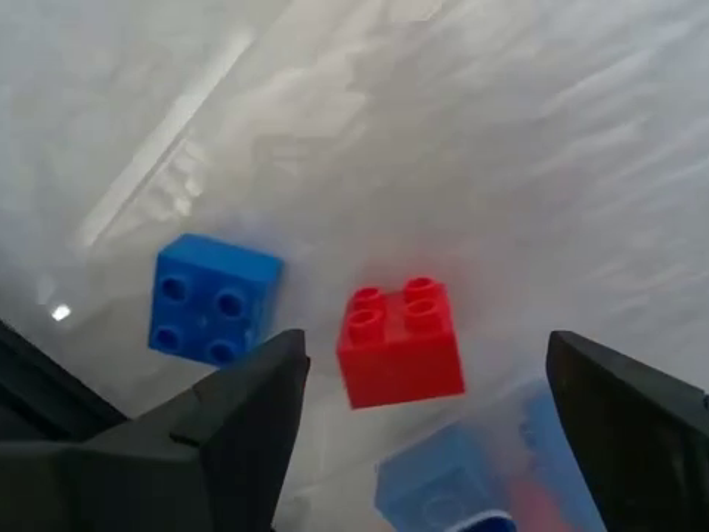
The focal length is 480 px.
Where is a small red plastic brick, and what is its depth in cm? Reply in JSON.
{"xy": [399, 343], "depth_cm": 12.2}
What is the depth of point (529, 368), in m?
0.16
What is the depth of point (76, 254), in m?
0.15
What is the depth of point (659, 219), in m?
0.14
